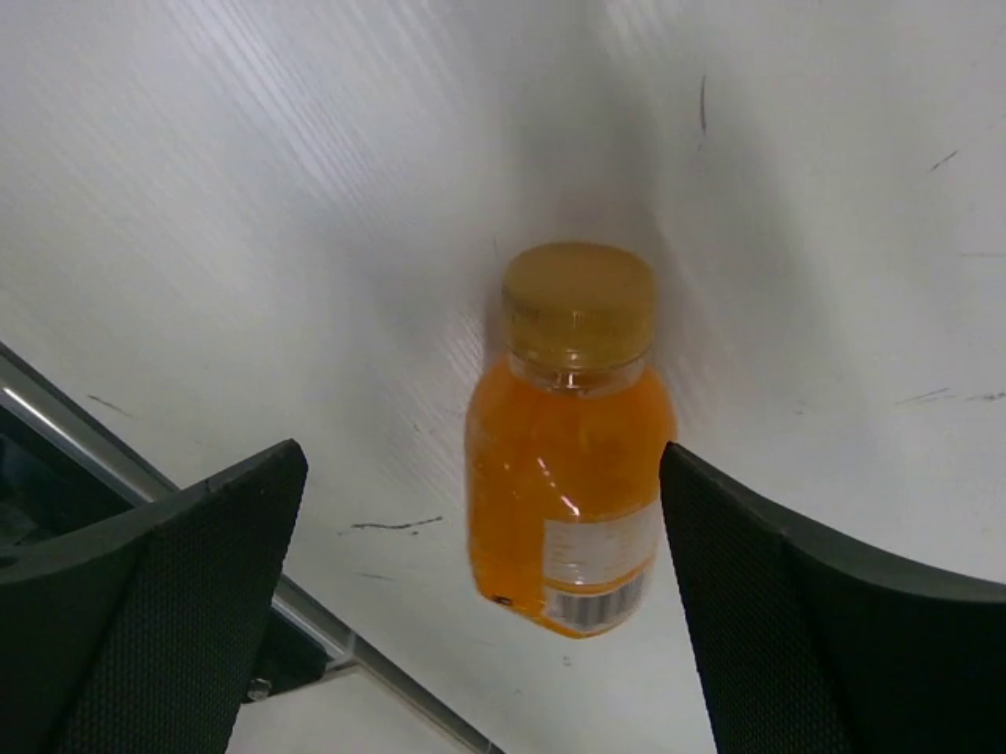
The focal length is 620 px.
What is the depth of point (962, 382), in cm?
20.2
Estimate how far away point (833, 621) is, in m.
0.068
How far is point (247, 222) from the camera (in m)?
0.188
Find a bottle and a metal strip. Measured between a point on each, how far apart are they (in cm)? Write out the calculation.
Bottle: at (571, 424), depth ≈ 16.0 cm
Metal strip: at (29, 396), depth ≈ 22.8 cm
Offset across the image ≈ 19.4 cm
Depth offset = 22.8 − 16.0 = 6.8 cm
Total distance = √(offset across the image² + depth offset²) = √(19.4² + 6.8²) = 20.6 cm
